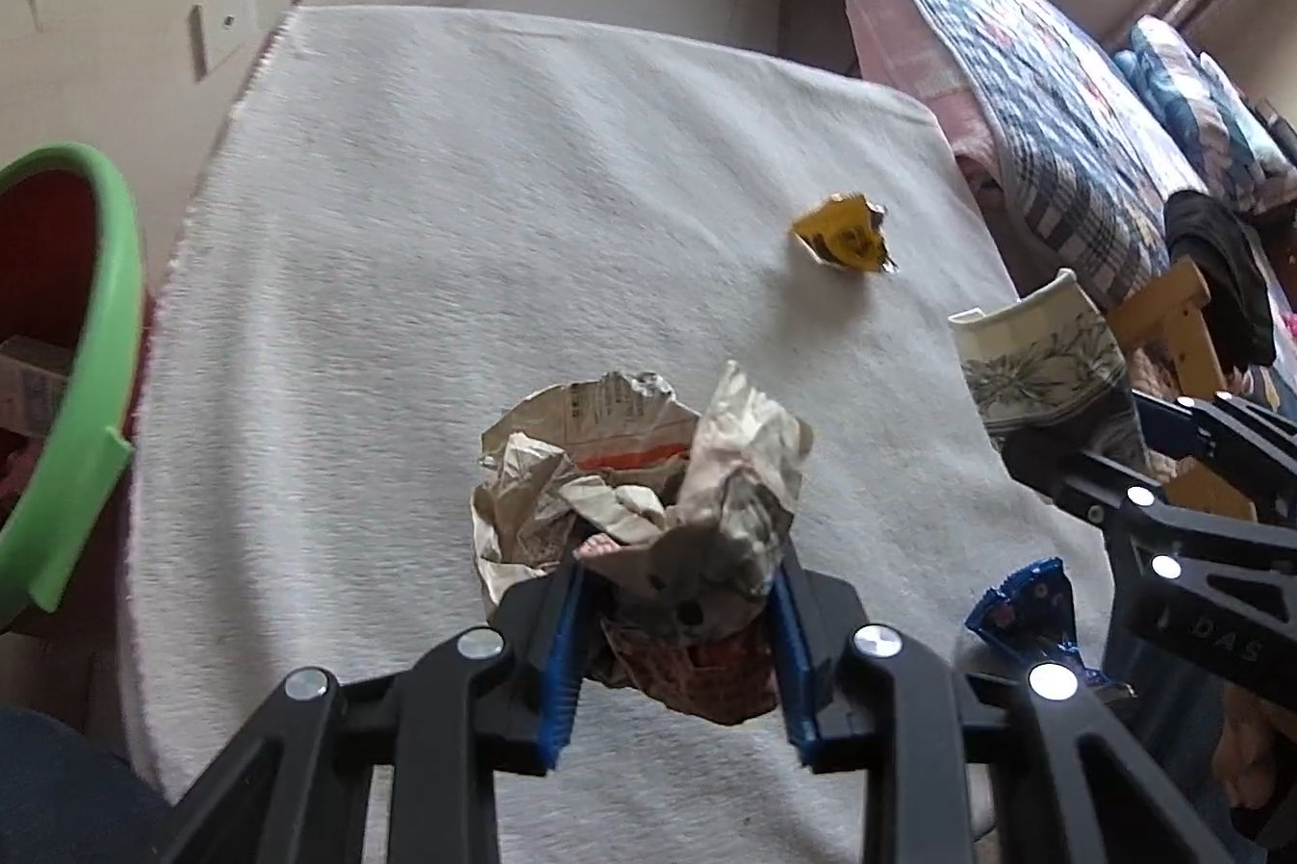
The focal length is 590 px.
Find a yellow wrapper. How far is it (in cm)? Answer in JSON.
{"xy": [845, 236], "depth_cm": 31.0}
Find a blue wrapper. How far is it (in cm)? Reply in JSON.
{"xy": [1027, 622], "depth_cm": 25.0}
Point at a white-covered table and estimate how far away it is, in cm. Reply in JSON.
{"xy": [493, 212], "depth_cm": 26.5}
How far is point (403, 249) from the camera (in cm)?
23.9
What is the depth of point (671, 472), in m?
0.127
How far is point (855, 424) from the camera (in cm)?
28.8
